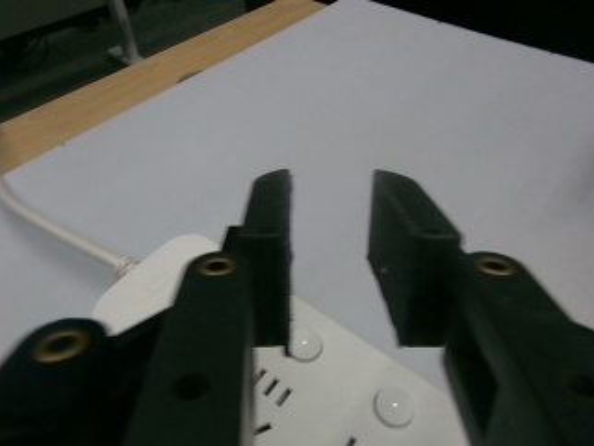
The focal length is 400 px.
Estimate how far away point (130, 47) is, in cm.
197.6
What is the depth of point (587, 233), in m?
0.256
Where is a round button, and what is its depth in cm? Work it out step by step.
Location: (394, 406)
Opposite edges: (375, 406), (413, 406)
Size in the image = 413 − 375 = 38 px
Physical size ≈ 1.4 cm
Distance from the camera = focal length × physical size / size in the image = 400 × 1.4 / 38 = 14.7 cm
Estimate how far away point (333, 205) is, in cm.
26.8
